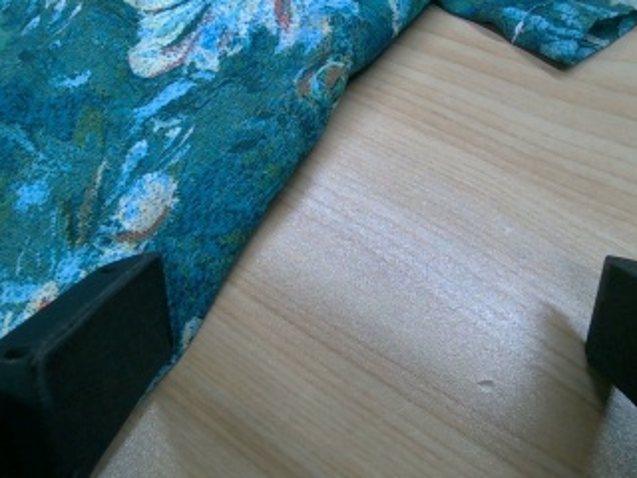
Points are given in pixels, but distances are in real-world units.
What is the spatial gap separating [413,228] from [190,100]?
0.241 ft

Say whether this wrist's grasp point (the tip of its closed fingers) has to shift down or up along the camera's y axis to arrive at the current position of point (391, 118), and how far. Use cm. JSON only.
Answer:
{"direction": "up", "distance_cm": 4.2}

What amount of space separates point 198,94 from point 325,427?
0.10 meters

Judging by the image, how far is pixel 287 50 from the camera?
0.12m

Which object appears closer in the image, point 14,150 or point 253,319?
point 253,319

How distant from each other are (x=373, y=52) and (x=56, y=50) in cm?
9.7

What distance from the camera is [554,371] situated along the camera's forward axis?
92mm

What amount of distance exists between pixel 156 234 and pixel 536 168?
0.10 m

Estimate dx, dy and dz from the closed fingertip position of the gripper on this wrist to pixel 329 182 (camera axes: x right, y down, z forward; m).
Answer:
(-0.011, -0.022, 0.005)

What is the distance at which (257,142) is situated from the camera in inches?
4.52

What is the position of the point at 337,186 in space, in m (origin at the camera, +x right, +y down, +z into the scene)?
(0.005, -0.014, 0.116)

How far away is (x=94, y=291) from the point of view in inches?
2.73

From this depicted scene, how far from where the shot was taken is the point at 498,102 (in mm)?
127

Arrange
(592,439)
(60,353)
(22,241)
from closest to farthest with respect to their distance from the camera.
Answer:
1. (60,353)
2. (592,439)
3. (22,241)

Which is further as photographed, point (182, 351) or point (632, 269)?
point (182, 351)

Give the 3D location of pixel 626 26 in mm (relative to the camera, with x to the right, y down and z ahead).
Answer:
(102, -70, 138)

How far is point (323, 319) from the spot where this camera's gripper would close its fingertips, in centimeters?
2.1

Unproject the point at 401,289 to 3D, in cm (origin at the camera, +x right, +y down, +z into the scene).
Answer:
(2.0, 1.2, 10.2)

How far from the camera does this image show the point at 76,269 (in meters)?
0.11

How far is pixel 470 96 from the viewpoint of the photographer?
0.13 meters

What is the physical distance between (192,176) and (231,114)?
0.069 feet

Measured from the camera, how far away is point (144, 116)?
0.13 metres

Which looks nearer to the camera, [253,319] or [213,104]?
[253,319]

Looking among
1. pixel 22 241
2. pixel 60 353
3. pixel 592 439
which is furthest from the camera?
pixel 22 241

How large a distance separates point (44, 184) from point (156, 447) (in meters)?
0.08

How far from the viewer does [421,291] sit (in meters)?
0.10

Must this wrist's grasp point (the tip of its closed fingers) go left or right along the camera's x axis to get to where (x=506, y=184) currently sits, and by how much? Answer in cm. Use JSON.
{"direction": "right", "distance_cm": 3.7}
